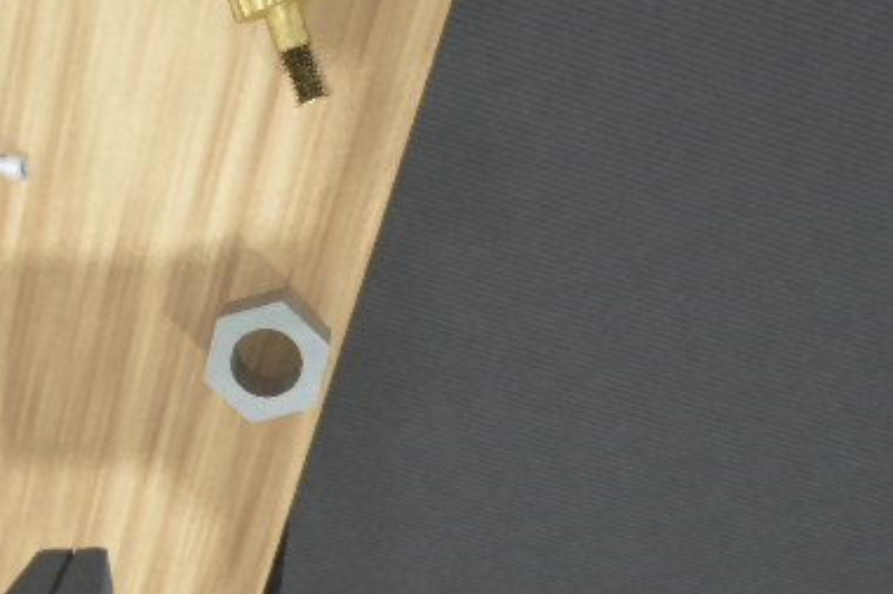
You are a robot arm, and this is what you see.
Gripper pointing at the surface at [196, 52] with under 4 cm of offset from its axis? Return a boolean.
false
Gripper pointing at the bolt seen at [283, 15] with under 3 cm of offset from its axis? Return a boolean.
false
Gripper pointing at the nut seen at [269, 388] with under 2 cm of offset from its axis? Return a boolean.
false
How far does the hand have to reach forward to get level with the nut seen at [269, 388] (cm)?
Approximately 14.8 cm.
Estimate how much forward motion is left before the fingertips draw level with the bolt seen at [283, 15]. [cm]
I'd say 15.7 cm.
